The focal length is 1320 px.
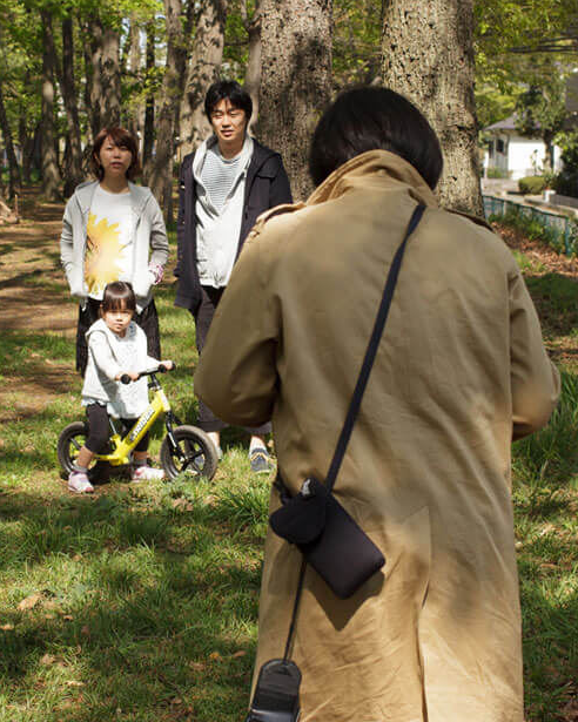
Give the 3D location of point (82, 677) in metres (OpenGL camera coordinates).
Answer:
(-0.82, -1.26, -5.14)

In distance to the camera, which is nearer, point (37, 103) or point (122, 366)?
point (122, 366)

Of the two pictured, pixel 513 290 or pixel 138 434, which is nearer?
pixel 513 290

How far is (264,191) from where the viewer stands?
25.5 ft

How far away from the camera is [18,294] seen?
1805 centimetres

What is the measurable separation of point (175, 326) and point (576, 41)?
13.2 meters

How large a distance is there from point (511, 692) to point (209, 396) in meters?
0.89

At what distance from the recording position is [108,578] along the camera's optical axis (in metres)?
6.15

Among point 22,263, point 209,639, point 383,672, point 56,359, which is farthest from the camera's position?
point 22,263

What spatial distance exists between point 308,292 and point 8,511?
16.1 ft

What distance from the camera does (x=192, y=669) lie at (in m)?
5.23

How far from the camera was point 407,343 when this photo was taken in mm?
2671

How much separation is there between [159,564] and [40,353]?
6.94 meters

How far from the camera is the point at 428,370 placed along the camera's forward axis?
2676mm

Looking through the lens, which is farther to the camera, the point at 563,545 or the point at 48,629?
the point at 563,545

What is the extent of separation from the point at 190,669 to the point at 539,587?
1677 mm

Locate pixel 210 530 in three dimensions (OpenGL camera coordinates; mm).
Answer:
(-407, -882, -6859)

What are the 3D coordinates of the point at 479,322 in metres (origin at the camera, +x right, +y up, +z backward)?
(0.38, 0.08, -2.72)

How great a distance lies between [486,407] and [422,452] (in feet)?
0.58

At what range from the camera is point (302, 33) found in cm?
894

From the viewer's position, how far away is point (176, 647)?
541 centimetres

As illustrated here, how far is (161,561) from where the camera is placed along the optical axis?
20.9ft

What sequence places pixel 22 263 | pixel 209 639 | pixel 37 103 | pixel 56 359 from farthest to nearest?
pixel 37 103 → pixel 22 263 → pixel 56 359 → pixel 209 639
